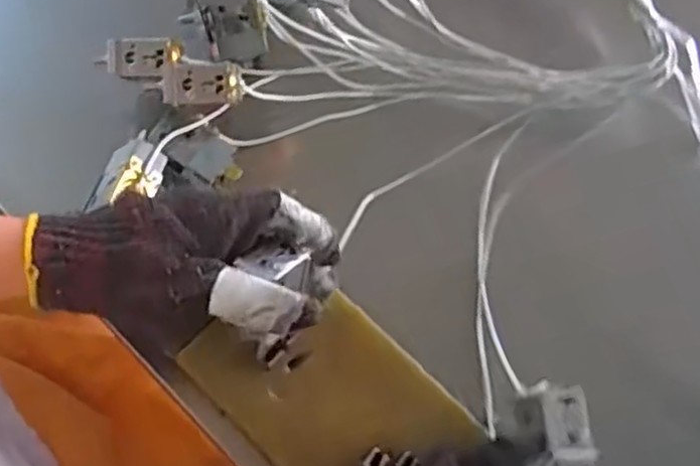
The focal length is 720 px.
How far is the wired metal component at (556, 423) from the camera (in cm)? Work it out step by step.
Edges: (564, 385), (564, 465)
Actual span ~ 4.2 cm
Span in the image = 465 - 385 = 80 px
Distance from the camera = focal length * actual span / span in the image = 720 * 4.2 / 80 = 37.8 cm
